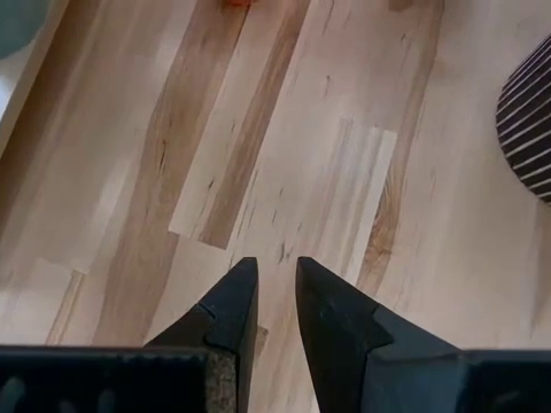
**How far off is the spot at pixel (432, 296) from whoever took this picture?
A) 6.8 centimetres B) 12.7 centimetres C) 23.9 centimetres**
C

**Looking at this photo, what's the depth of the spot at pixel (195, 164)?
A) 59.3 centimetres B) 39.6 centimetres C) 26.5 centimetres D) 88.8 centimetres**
C

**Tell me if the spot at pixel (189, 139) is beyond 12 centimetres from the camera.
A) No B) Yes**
B

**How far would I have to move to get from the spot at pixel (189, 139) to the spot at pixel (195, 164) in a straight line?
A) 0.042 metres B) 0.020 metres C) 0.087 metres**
B

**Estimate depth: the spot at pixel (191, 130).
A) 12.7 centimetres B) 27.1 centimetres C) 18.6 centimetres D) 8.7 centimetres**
B

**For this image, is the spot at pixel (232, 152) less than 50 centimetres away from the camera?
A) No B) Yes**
B

